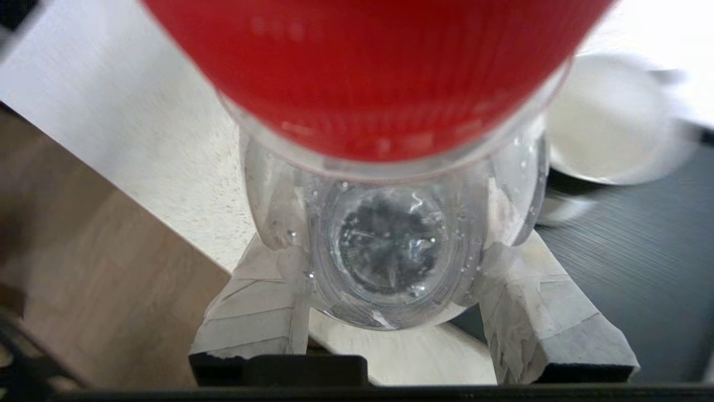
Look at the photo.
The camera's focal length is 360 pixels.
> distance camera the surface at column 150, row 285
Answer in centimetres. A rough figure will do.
Somewhere near 130 cm.
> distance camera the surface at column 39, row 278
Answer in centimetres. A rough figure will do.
Somewhere near 142 cm.
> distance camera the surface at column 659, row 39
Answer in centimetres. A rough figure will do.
Somewhere near 33 cm.
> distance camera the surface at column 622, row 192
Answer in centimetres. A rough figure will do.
Somewhere near 30 cm.
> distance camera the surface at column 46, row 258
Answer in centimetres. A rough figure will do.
Somewhere near 143 cm.
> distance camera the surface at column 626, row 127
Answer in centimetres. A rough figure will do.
Somewhere near 22 cm.
